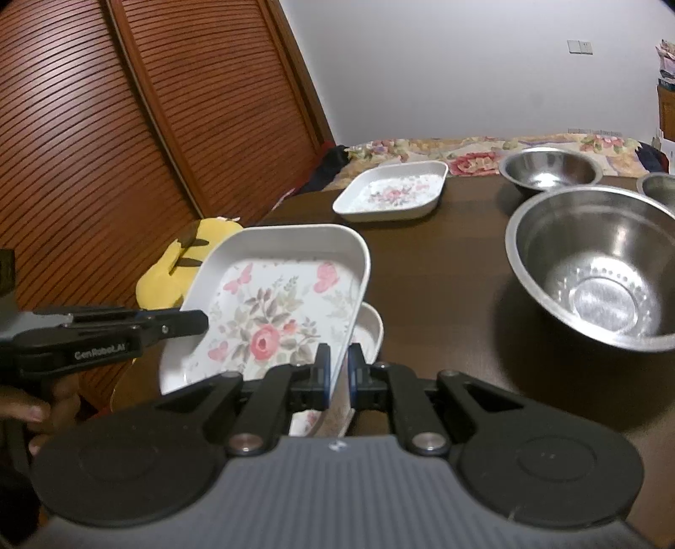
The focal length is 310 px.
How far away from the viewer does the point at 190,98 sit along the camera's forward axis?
2.467 feet

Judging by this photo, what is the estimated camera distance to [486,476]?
4.2 centimetres

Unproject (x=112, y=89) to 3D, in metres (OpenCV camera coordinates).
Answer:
(-0.611, -0.503, 0.559)

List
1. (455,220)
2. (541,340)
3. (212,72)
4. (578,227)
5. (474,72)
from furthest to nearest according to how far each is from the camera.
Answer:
(474,72) > (212,72) > (455,220) > (578,227) > (541,340)

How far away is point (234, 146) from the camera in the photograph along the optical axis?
0.928m

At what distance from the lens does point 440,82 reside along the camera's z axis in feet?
5.193

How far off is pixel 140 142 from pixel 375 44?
162.1 centimetres

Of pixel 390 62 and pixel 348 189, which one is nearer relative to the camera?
pixel 348 189

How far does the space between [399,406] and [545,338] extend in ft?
0.526

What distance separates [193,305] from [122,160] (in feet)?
2.374

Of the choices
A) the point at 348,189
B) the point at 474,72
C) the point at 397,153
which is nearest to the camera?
the point at 348,189

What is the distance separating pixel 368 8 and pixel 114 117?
5.509ft

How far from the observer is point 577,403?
0.131 m

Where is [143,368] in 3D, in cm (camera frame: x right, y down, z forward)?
(-22.1, 10.3, 29.2)

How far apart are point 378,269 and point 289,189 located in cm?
97.3

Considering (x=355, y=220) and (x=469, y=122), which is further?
(x=469, y=122)

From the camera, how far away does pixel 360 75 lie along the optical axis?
177.3 cm

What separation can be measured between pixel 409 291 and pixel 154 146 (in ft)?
2.713

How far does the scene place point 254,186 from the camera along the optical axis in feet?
3.352

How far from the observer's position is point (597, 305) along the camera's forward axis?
0.168 meters

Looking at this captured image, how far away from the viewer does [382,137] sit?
6.623 feet

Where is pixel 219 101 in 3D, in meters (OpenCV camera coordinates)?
(-0.389, -0.564, 0.845)

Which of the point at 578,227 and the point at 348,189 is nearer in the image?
the point at 578,227
